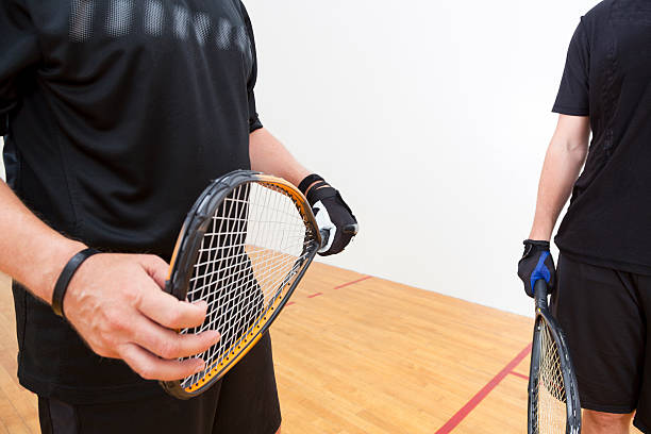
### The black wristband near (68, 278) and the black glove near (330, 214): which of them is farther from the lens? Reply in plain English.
Of the black wristband near (68, 278) and the black glove near (330, 214), the one sitting further away is the black glove.

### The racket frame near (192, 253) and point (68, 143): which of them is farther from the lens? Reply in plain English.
Of the racket frame near (192, 253) and point (68, 143), the one sitting further away is point (68, 143).

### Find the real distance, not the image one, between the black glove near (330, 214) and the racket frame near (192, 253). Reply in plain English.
From the black glove near (330, 214) to the racket frame near (192, 253) it is 0.395 meters.

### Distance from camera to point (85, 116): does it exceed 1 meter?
nope

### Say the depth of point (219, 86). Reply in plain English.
Seen from the camera, point (219, 86) lies at a depth of 0.734 meters.

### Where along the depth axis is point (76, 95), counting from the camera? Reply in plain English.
The camera depth at point (76, 95) is 0.640 meters.

